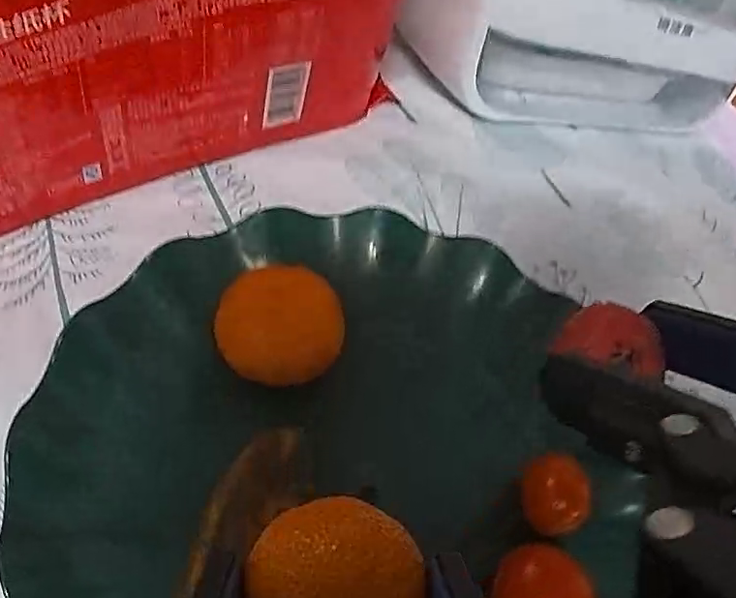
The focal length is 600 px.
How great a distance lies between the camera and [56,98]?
211mm

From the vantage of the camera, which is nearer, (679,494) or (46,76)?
(679,494)

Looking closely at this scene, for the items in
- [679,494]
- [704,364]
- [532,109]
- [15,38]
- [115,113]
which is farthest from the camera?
[532,109]

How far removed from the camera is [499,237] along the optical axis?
0.987 ft

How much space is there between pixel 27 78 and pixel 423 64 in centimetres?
27.3

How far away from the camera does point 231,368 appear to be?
217 millimetres

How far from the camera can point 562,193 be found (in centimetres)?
33.6

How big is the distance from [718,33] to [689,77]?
0.205ft

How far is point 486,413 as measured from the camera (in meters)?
0.226

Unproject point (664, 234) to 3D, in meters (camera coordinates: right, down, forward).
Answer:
(0.182, -0.047, 0.335)

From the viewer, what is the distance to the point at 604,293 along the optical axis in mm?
292

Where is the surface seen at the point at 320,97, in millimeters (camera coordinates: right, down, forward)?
(-24, -108, 303)

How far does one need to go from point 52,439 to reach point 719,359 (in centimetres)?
20.6

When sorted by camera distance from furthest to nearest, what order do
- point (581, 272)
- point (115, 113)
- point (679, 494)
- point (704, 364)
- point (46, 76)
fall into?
1. point (581, 272)
2. point (115, 113)
3. point (46, 76)
4. point (704, 364)
5. point (679, 494)

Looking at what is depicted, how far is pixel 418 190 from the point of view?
1.024ft

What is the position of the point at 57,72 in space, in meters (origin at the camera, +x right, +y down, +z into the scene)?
(-0.118, -0.096, 0.202)

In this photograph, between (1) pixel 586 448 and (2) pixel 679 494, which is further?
(1) pixel 586 448

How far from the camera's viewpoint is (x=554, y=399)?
0.136m

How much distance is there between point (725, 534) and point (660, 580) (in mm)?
12

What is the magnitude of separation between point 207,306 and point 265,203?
0.271 ft

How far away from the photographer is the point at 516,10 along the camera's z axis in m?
0.287

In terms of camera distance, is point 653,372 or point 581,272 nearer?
point 653,372

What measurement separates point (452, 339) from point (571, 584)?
110 mm
